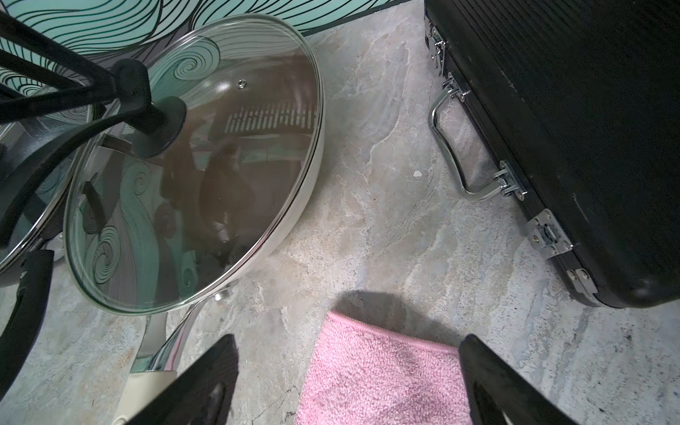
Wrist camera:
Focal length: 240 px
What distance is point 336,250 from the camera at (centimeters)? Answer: 25.5
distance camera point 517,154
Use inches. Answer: 7.3
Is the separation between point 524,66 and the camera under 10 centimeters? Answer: no
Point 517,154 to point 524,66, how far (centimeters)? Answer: 6.6
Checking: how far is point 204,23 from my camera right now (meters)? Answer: 0.418
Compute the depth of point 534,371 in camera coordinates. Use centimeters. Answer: 17.6
